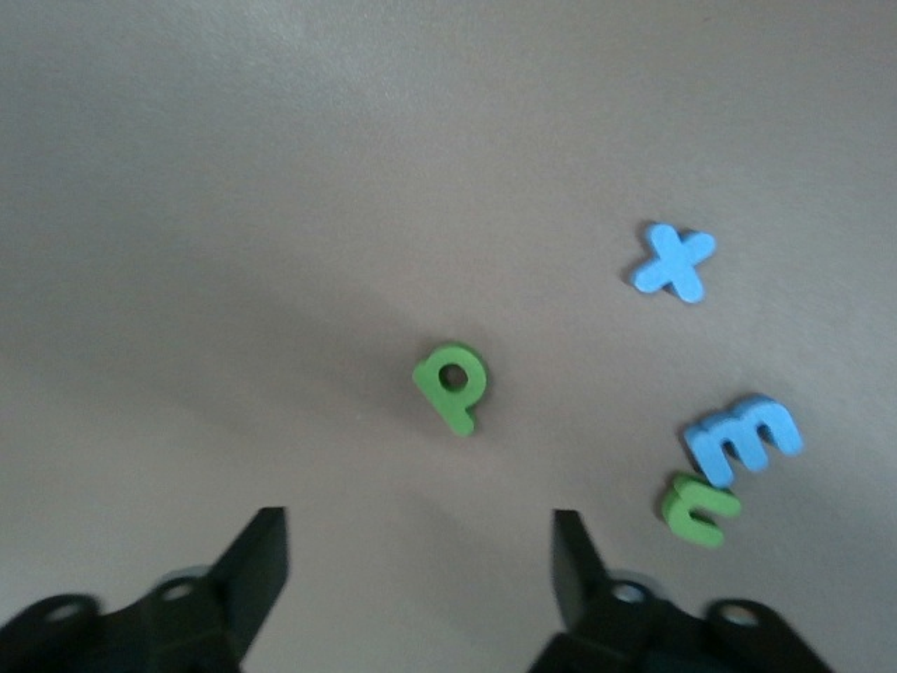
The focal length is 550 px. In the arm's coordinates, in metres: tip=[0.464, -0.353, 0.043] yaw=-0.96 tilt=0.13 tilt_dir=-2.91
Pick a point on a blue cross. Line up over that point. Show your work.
Blue cross: pixel (680, 253)
Where the gripper would land: (433, 469)
Gap right in the picture: about 0.088 m
Gap up in the picture: about 0.085 m
Picture right, in the arm's axes = (cos(yaw), sin(yaw)) = (cos(-0.96), sin(-0.96)) = (0.574, -0.819)
Picture up, in the arm's axes = (-sin(yaw), cos(yaw)) = (0.819, 0.574)
Move = gap right * picture right + gap up * picture up = 0.088 * (0.574, -0.819) + 0.085 * (0.819, 0.574) = (0.120, -0.023) m
Goal = tip + move = (0.464, -0.353) + (0.120, -0.023) = (0.584, -0.376) m
Length of the move = sqrt(0.120^2 + (-0.023)^2) = 0.122 m
Already lined up (within 0.02 m)? 0.122 >= 0.02, so no
